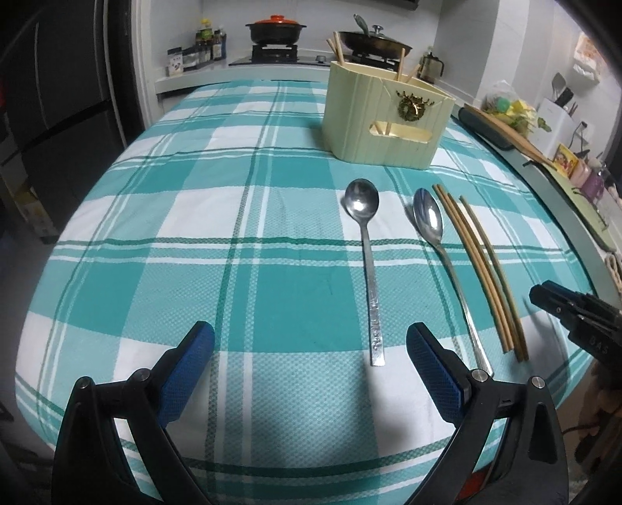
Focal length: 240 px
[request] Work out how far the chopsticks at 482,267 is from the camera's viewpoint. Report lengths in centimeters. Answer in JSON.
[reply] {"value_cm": 20}
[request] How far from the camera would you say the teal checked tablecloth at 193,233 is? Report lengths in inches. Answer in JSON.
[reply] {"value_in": 8}
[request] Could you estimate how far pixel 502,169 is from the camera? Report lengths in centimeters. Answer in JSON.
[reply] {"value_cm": 42}
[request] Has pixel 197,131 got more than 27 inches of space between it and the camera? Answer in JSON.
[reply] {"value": false}
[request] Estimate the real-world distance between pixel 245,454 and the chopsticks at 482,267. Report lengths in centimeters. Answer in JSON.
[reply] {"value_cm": 26}
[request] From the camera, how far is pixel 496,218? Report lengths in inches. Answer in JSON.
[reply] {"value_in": 11}
